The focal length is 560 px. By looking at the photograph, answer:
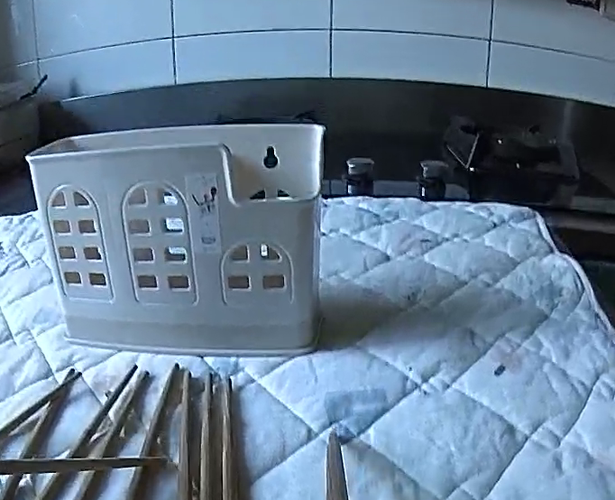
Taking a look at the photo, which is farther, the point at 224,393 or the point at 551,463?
the point at 224,393

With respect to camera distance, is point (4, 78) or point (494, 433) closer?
point (494, 433)

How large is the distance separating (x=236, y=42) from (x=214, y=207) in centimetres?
90.6

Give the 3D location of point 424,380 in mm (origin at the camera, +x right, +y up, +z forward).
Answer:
(75, -82, 343)

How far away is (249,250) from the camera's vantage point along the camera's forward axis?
0.34m

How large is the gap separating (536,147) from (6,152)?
3.292 feet

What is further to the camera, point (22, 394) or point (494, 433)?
point (22, 394)

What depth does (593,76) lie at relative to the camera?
1094 mm

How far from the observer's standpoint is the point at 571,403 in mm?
314

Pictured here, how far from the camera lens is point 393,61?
1.13 m

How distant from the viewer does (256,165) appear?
0.38m

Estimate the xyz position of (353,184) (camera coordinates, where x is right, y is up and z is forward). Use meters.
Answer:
(0.065, 0.097, 0.810)

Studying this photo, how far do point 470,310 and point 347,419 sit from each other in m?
0.16

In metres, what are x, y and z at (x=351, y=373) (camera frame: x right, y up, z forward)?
(0.028, -0.079, 0.349)

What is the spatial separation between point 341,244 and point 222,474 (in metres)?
0.31

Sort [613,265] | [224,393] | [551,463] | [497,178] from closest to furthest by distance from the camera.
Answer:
1. [551,463]
2. [224,393]
3. [613,265]
4. [497,178]

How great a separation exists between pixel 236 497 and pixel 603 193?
81.8 cm

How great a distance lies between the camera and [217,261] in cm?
34.7

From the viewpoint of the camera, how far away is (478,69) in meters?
1.12

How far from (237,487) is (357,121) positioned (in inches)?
38.92

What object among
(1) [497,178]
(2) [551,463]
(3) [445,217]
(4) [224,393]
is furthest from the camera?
(1) [497,178]

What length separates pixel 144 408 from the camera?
1.046ft

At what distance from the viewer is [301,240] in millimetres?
344
